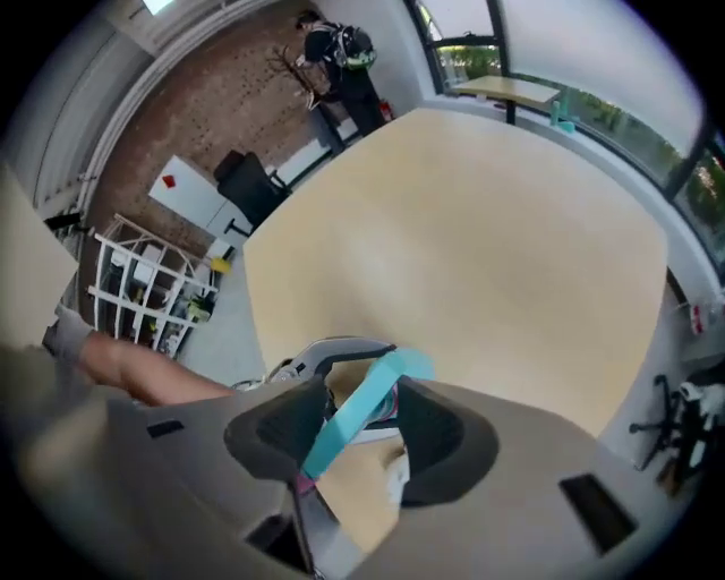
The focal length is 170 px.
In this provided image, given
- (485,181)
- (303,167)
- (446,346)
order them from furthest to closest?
(303,167) → (485,181) → (446,346)

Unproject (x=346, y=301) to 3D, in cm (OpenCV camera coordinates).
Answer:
(-3.2, 1.8, 34.7)

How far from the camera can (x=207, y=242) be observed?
216.4 cm

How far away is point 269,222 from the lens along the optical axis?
599 mm

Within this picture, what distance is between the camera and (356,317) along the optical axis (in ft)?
1.072

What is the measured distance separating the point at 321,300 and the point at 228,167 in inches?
70.17

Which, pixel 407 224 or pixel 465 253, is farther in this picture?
pixel 407 224

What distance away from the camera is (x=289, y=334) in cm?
38.1

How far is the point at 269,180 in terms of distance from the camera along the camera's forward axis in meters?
1.324

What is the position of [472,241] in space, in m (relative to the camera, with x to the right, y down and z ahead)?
(0.205, -0.095, 0.277)

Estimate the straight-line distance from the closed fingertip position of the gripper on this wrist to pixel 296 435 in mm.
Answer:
50

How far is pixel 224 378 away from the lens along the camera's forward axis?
1645 millimetres

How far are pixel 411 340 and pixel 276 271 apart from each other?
416mm

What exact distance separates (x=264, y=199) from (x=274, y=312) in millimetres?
1546

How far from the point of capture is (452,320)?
256 mm

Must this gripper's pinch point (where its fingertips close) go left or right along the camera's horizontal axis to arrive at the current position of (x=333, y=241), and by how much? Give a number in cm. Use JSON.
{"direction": "left", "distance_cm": 6.3}

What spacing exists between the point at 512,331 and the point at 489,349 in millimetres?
47

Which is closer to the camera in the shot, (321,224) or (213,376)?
(321,224)

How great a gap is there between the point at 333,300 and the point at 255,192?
167.5cm

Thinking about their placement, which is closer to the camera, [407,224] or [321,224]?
[407,224]

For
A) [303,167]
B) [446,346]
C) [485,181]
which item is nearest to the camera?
[446,346]

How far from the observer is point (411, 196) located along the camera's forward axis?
0.362 metres

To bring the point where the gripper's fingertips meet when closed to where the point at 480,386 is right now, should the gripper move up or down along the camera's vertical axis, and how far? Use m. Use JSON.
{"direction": "down", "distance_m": 0.088}

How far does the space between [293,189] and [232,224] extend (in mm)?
1466

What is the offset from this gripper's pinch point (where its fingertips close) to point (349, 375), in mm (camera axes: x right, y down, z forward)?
(-16, 101, 195)

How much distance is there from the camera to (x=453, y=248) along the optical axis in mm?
288

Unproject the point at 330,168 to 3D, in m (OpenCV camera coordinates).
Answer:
(-0.117, -0.467, 0.552)
